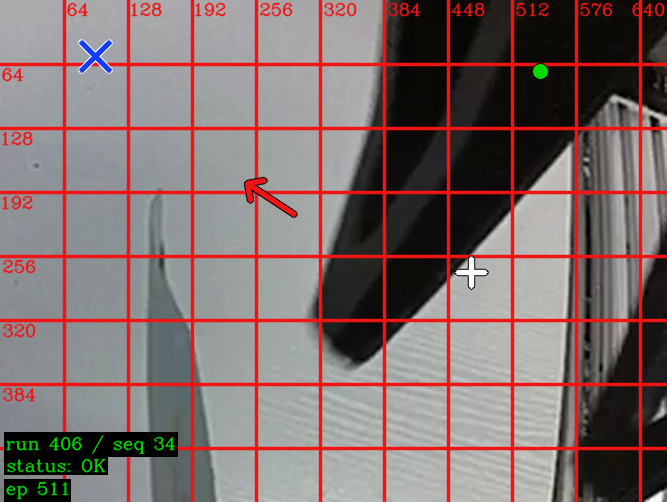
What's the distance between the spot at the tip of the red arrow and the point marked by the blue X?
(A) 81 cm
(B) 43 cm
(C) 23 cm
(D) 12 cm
D
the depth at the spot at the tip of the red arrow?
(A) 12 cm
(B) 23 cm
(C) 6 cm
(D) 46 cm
D
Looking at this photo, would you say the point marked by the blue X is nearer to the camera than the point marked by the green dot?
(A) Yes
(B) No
B
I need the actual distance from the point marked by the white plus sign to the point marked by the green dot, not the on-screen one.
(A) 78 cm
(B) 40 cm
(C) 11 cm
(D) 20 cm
B
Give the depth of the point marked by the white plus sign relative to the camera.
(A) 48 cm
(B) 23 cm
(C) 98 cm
A
